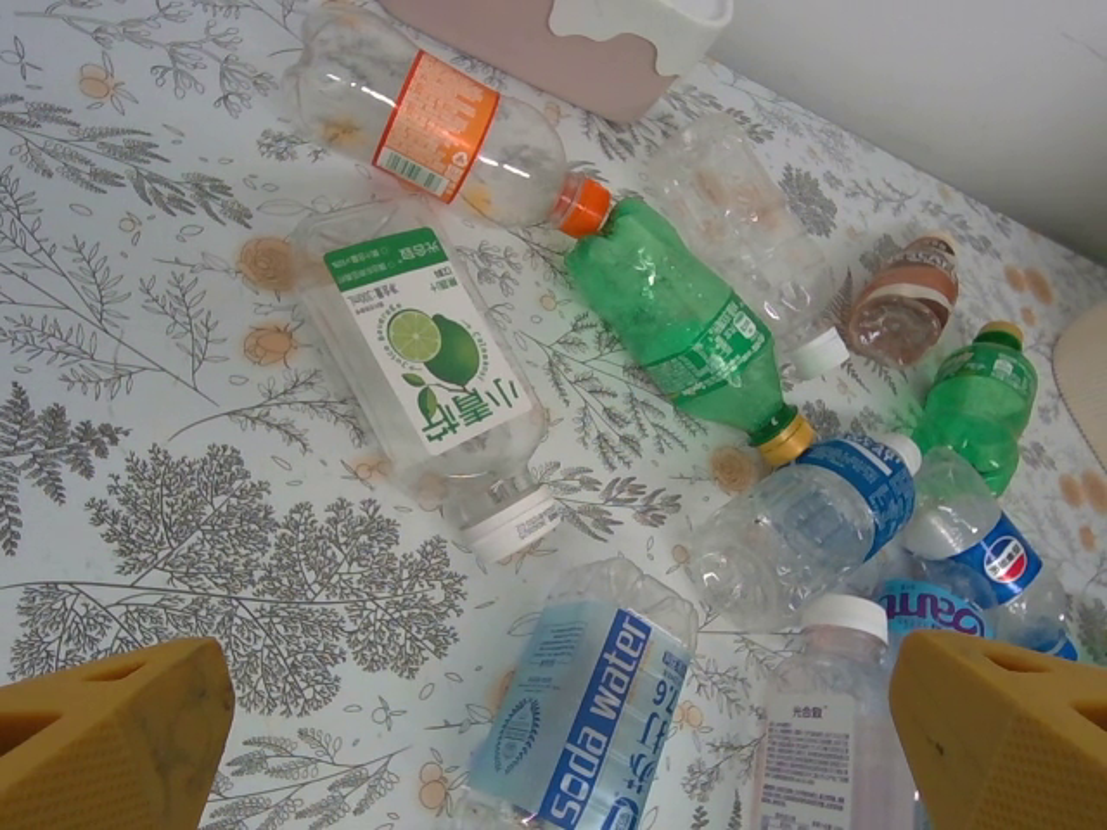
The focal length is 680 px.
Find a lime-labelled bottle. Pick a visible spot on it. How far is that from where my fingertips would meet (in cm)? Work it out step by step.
Where the fingertips would meet: at (559, 669), depth: about 9.3 cm
Lime-labelled bottle: at (455, 415), depth: about 27.3 cm
Ahead = object depth - fingertip depth = 27.3 - 9.3 = 18.0 cm
Right of the fingertips: about -3.8 cm
Down from the fingertips: about -3.5 cm
Distance = sqrt(ahead^2 + right^2 + down^2) = sqrt(18.0^2 + (-3.8)^2 + (-3.5)^2) = 18.7 cm
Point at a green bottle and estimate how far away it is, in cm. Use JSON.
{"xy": [986, 384], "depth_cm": 44.4}
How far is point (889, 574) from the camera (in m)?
0.397
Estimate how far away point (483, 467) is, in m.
0.276
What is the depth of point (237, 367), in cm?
28.2
